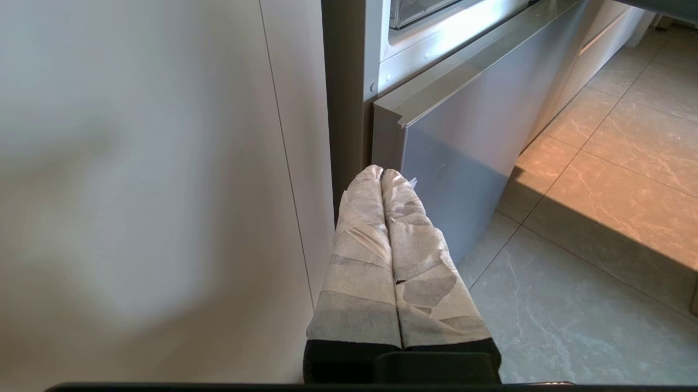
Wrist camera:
<question>which one closer to camera, the spot at [650, 259] or the point located at [463, 147]? Tell me briefly.</question>
<answer>The point located at [463, 147].</answer>
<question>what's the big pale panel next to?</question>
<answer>The metal-fronted unit</answer>
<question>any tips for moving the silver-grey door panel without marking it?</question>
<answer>Push gently, avoid scraping the surface</answer>
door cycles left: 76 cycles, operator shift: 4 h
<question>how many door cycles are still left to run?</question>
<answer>There are 76 cycles left.</answer>
<question>The point located at [463, 147] from the spot at [650, 259], distance? Use cm. Tell me briefly.</question>
<answer>They're about 105.9 centimeters apart.</answer>
<question>please estimate depth for the spot at [198, 219]
Use cm. Tell me briefly.</question>
<answer>34.2 centimeters from the camera.</answer>
<question>i need the depth for the spot at [679, 139]
Use cm. Tell me briefly.</question>
<answer>157.3 centimeters or so.</answer>
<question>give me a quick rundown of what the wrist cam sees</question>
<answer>The gripper's fingers, wrapped in pale tape, point toward a silver-grey door or panel that stands open from a metal-fronted unit. A large smooth pale panel fills the left side. The floor on the right is tiled, with a patch of warm light across it.</answer>
